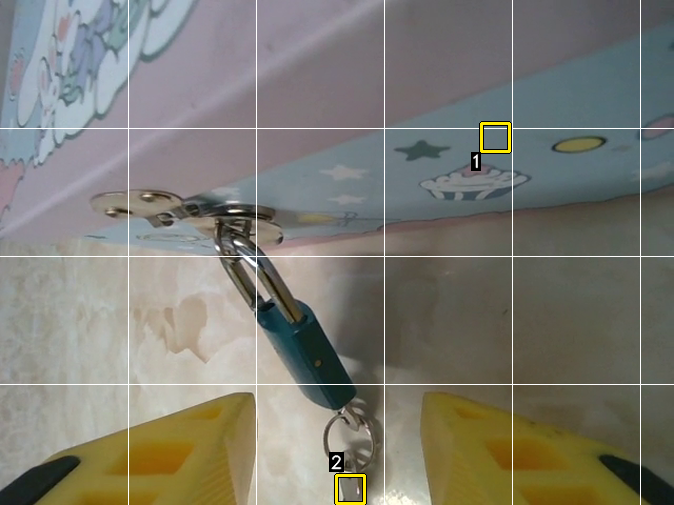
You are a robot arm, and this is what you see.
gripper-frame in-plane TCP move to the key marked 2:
0.3 centimetres right, 3.5 centimetres down
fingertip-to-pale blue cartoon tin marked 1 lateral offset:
2.0 centimetres right
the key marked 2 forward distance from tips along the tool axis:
0.6 centimetres
